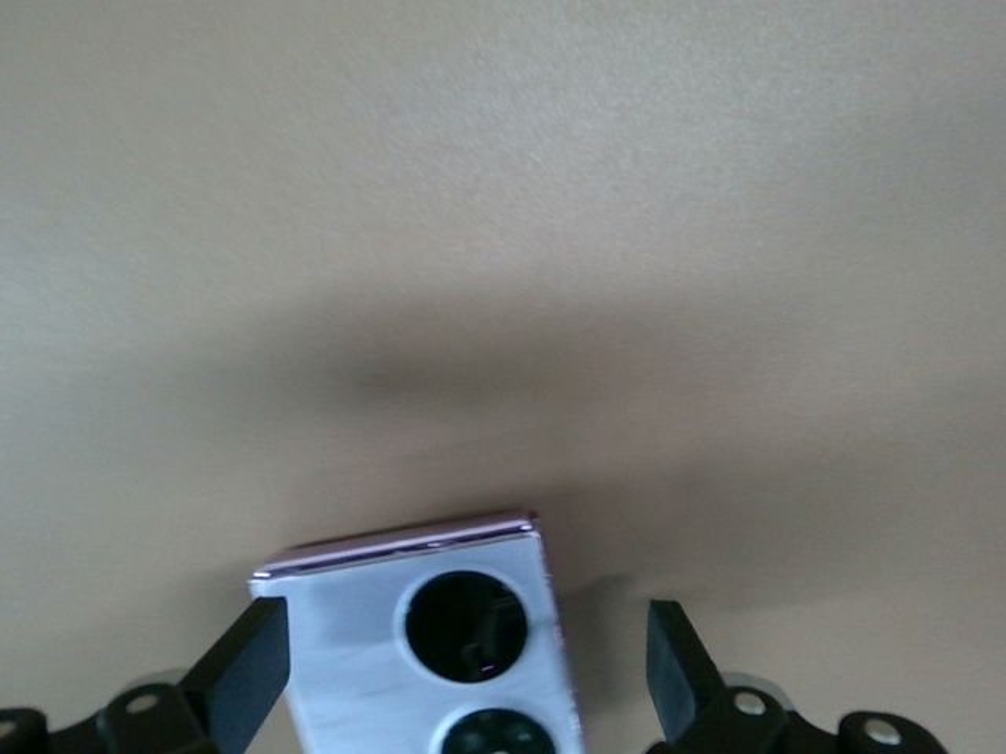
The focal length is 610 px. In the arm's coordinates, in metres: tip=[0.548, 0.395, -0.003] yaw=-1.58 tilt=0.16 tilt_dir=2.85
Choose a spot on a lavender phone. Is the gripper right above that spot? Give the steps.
Lavender phone: at (420, 644)
Going straight down, the gripper lands at: (469, 614)
Error right in the picture: about -0.011 m
Error up in the picture: about 0.000 m
Picture right, in the arm's axes = (cos(yaw), sin(yaw)) = (cos(-1.58), sin(-1.58)) = (-0.009, -1.000)
Picture up, in the arm's axes = (-sin(yaw), cos(yaw)) = (1.000, -0.009)
Move = error right * picture right + error up * picture up = -0.011 * (-0.009, -1.000) + 0.000 * (1.000, -0.009) = (0.000, 0.011) m
Target = tip + move = (0.548, 0.395) + (0.000, 0.011) = (0.548, 0.406) m
Length of the move = sqrt(0.000^2 + 0.011^2) = 0.011 m
Lined up (within 0.02 m)? 0.011 < 0.02, so yes
